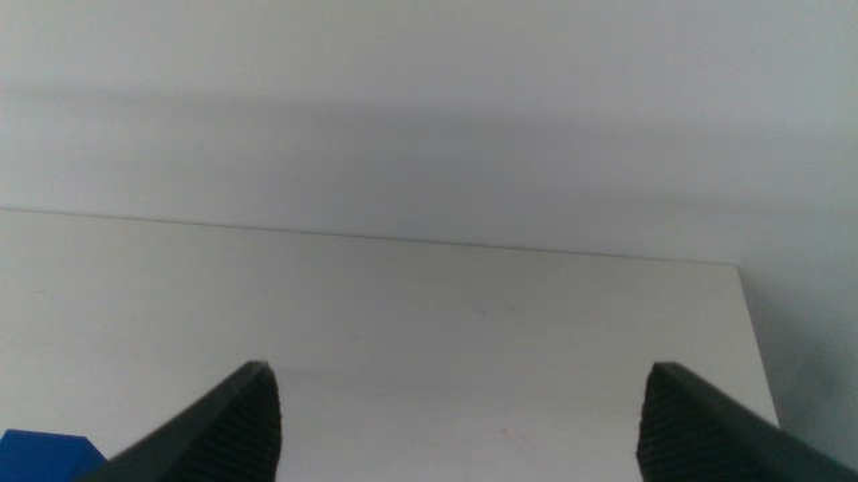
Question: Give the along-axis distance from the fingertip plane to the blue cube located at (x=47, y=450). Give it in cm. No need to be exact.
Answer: Roughly 19 cm

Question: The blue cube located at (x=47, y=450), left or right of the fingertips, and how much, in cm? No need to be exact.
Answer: Left: 23 cm

